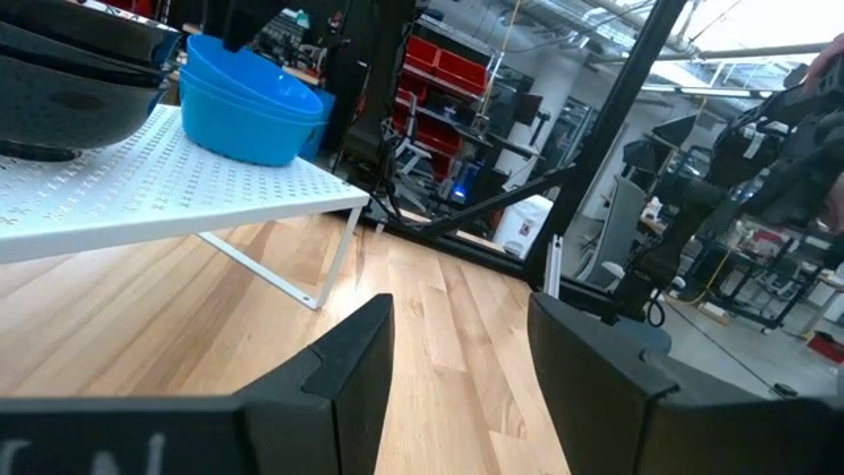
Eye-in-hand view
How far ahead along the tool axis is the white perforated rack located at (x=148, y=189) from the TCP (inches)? 5.6 inches or so.
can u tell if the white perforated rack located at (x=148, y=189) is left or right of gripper The answer is left.
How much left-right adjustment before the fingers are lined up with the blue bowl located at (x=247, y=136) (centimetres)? I'd say 15.1 centimetres to the left.
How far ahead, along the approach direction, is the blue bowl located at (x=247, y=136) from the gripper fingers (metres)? 0.245 metres ahead.
